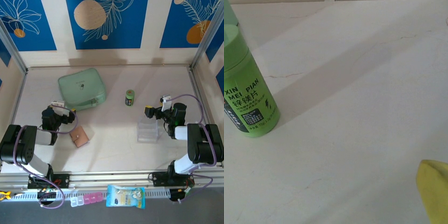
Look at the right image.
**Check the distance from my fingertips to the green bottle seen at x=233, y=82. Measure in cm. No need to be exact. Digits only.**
11

